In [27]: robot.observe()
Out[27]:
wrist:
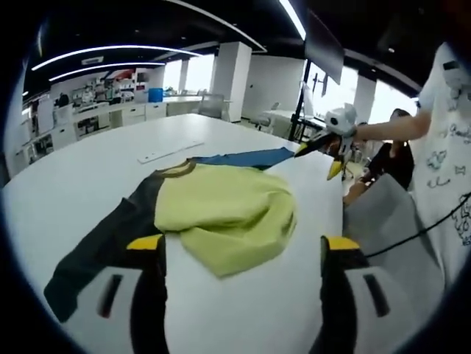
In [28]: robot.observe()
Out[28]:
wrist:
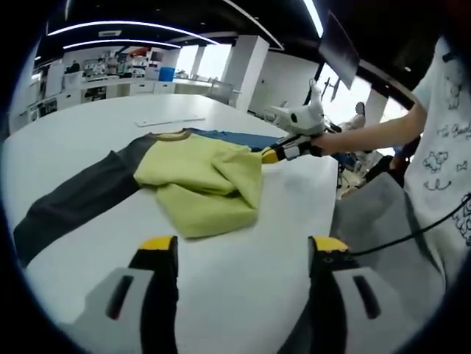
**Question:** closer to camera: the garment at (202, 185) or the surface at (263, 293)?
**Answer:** The surface at (263, 293)

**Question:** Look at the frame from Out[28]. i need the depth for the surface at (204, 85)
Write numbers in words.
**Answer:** One hundred eight inches

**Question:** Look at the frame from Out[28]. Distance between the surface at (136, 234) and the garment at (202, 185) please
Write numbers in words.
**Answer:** Five inches

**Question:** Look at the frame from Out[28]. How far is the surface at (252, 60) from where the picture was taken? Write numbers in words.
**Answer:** One hundred forty-five inches

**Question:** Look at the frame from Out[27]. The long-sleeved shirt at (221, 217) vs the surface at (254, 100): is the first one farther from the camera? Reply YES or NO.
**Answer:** NO

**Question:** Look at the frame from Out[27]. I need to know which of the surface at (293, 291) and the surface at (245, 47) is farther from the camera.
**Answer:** The surface at (245, 47)

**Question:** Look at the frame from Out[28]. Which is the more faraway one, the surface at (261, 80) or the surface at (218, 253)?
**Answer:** The surface at (261, 80)

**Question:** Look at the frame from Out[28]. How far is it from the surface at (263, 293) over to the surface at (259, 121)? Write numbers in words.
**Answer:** Thirty-four inches

